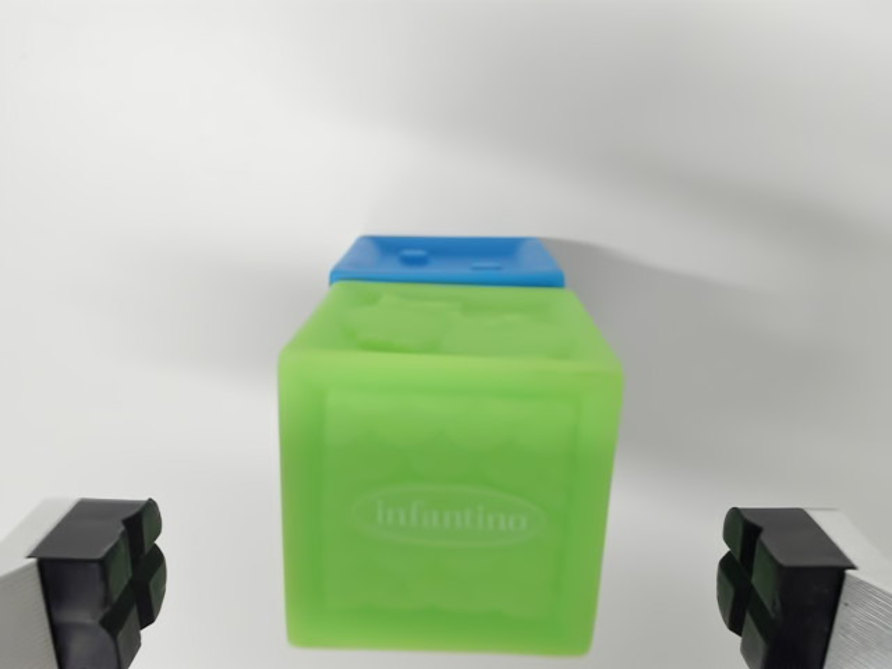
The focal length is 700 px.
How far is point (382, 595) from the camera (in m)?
0.12
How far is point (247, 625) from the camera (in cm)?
24.8
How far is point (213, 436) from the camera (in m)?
0.23
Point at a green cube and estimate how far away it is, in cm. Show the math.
Position in the image: (450, 411)
Opposite edges: (281, 462), (610, 473)
Apparent size = sqrt((610 - 281)^2 + (473 - 462)^2) = 329 px
Actual size: about 5.3 cm
Distance from the camera = focal length * actual size / apparent size = 700 * 5.3 / 329 = 11.3 cm
